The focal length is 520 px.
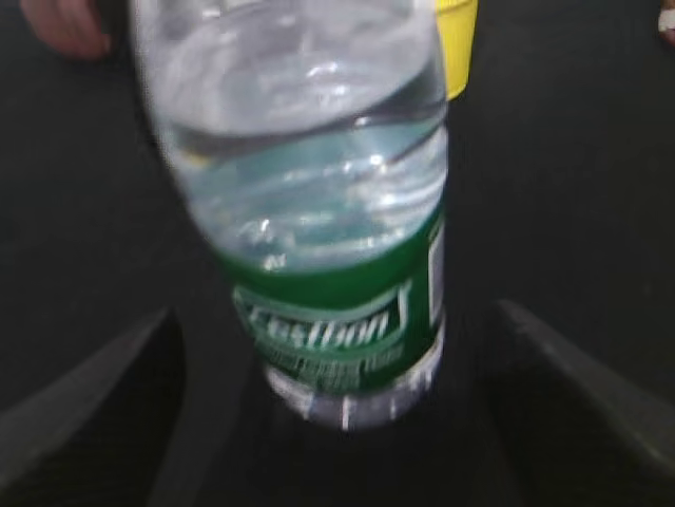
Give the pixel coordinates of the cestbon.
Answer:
[328,243]

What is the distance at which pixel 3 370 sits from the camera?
0.156m
